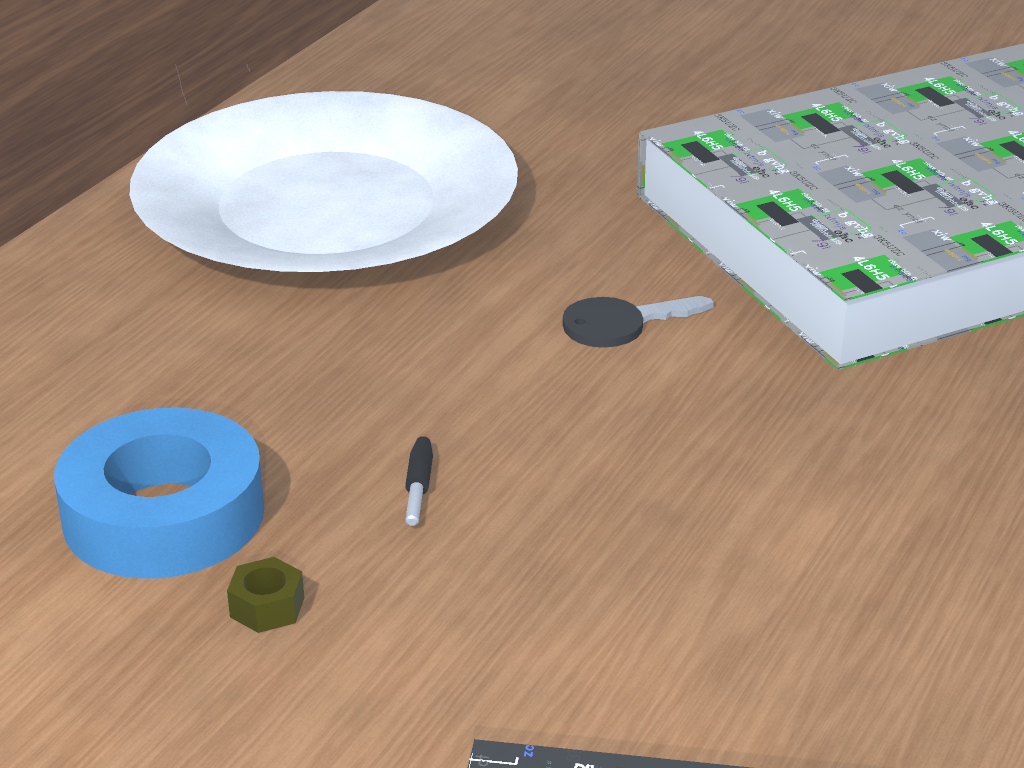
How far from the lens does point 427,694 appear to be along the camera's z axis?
535 millimetres

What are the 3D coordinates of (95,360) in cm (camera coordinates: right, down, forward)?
(-14.3, -0.8, 67.5)

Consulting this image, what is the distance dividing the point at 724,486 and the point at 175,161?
11.01 inches

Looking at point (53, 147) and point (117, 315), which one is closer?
point (117, 315)

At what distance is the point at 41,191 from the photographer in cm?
103.2

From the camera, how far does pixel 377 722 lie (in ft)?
1.725

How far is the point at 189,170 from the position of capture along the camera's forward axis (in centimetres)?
76.8

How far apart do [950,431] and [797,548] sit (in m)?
0.083

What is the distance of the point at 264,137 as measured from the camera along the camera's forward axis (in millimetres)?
795

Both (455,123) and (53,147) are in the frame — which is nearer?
(455,123)

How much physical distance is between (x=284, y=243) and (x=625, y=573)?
22.4 cm

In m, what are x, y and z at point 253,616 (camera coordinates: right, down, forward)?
(-0.073, 0.065, 0.553)

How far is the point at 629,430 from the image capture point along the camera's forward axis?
2.095 ft

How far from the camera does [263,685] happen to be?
53.8 cm

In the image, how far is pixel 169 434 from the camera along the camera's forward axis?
605 millimetres

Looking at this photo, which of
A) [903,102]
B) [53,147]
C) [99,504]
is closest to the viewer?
[99,504]

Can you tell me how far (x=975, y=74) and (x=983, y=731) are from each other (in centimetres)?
35.6
